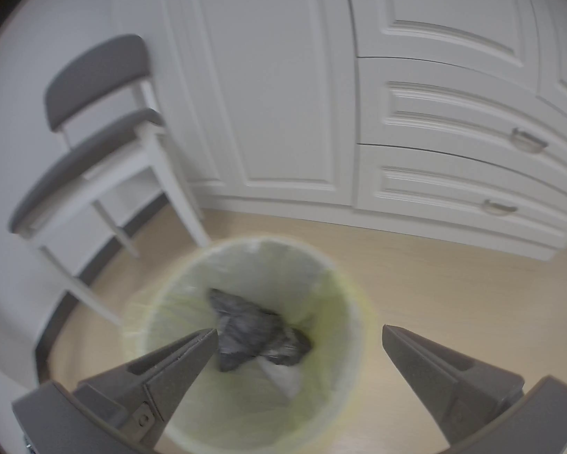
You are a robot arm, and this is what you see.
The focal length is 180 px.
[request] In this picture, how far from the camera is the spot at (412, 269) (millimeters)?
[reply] 390 mm
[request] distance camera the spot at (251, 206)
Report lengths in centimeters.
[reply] 68 cm
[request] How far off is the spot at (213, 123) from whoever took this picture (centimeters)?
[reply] 48 cm
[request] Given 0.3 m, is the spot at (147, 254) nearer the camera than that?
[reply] no
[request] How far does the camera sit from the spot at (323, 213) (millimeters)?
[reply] 561 mm
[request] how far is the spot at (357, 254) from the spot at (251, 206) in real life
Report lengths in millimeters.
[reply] 418 mm
